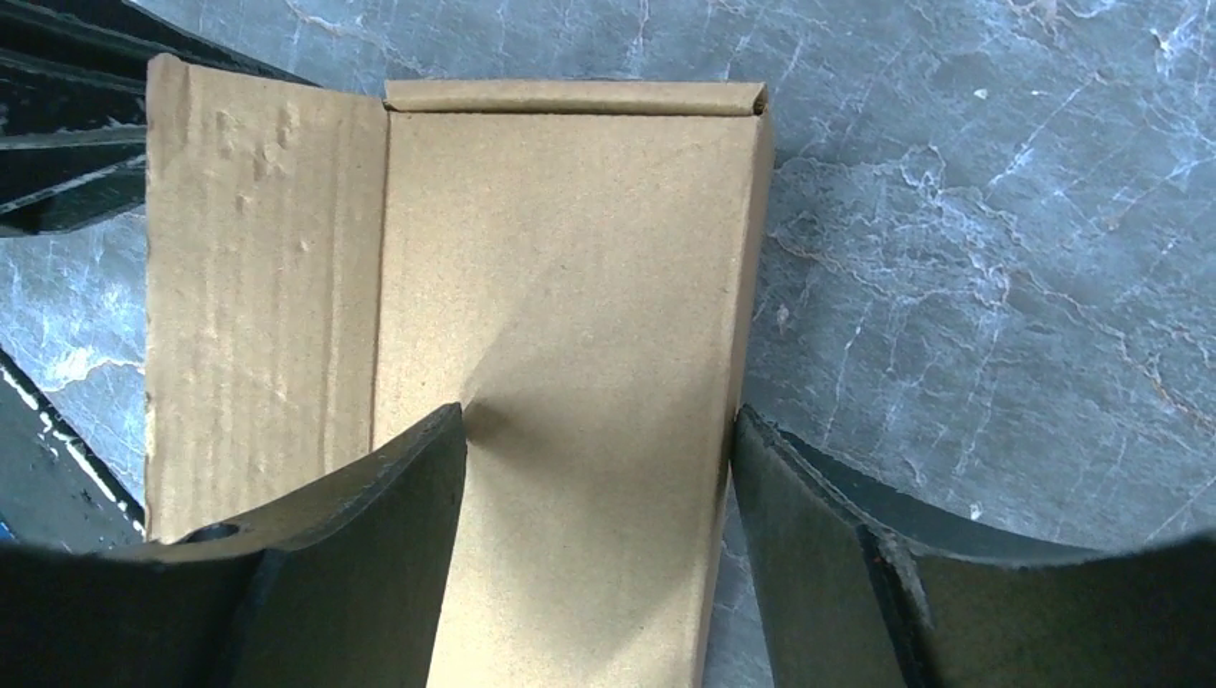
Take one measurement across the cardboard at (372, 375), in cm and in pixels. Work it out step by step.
Physical size ≈ 14.2 cm
Opposite edges: (147, 365), (739, 392)
Apparent size = √((739 - 147)² + (392 - 365)²) = 593 px
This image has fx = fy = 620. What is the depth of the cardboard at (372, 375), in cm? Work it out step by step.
Distance from the camera = focal length × physical size / apparent size = 620 × 14.2 / 593 = 14.8 cm
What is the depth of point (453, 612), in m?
0.155
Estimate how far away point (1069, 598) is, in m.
0.045
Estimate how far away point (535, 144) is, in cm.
13.7
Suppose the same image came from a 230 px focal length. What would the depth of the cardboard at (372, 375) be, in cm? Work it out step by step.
Distance from the camera = focal length × physical size / apparent size = 230 × 14.2 / 593 = 5.5 cm
